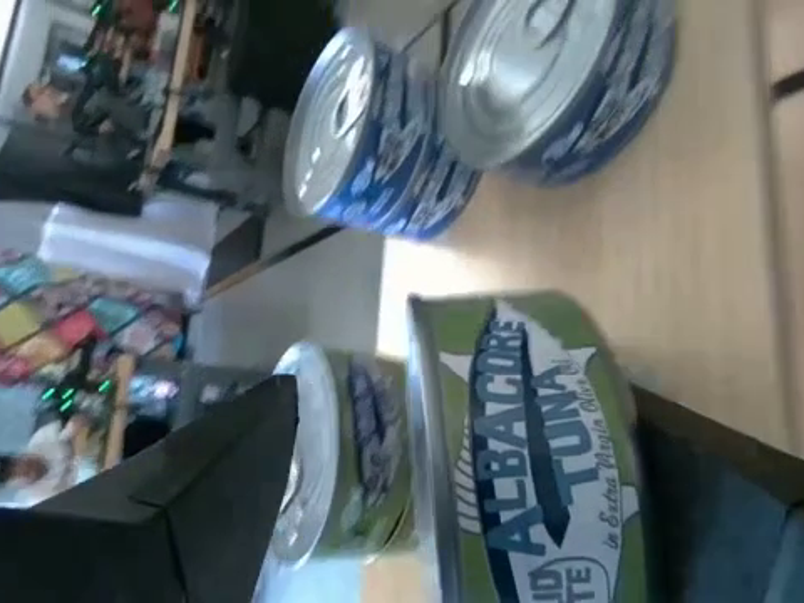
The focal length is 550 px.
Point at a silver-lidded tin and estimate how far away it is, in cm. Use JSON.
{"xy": [558, 64], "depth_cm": 16.9}
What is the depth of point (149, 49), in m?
3.502
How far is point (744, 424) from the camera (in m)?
0.139
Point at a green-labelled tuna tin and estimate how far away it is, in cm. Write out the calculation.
Position in the image: (350, 478)
Edges: (340, 556), (344, 351)
Size in pixels = √((344 - 340)² + (556 - 351)²) = 205 px
Physical size ≈ 7.4 cm
Distance = focal length × physical size / size in pixels = 550 × 7.4 / 205 = 19.9 cm
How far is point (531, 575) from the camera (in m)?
0.075
